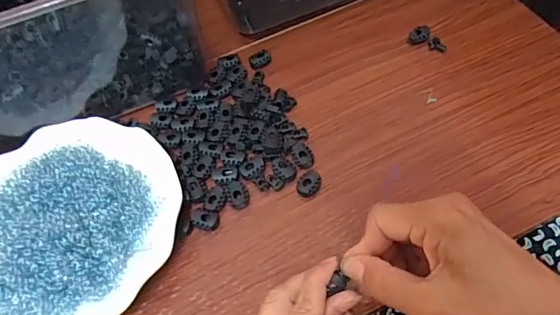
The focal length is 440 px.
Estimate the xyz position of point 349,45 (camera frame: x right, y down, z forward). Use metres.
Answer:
(0.070, -0.114, 0.450)

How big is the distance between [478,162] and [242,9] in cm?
25.2

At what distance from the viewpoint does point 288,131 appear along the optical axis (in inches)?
15.33

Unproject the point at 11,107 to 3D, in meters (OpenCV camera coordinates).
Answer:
(-0.257, -0.048, 0.425)

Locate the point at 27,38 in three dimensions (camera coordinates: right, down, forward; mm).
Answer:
(-260, -122, 456)

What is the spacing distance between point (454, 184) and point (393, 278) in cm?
13.8

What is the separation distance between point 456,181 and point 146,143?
0.849ft

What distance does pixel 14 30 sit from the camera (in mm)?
457

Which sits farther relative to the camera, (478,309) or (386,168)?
(386,168)

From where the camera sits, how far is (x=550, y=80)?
1.286 ft

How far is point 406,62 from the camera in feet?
1.397

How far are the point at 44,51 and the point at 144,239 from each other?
25.0cm

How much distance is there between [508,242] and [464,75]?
0.710 ft

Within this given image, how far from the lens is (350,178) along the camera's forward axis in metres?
0.369

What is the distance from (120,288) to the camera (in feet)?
1.051

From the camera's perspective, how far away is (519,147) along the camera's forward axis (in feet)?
1.206

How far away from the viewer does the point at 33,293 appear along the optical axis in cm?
31.1

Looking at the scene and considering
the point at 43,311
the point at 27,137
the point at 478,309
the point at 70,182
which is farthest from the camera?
the point at 27,137

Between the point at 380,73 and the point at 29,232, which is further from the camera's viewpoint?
the point at 380,73

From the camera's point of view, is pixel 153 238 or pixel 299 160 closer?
pixel 153 238

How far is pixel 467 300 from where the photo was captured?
22.7 centimetres

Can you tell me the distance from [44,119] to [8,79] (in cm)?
6.5

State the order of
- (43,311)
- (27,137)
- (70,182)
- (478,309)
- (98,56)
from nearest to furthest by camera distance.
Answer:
(478,309) < (43,311) < (70,182) < (27,137) < (98,56)
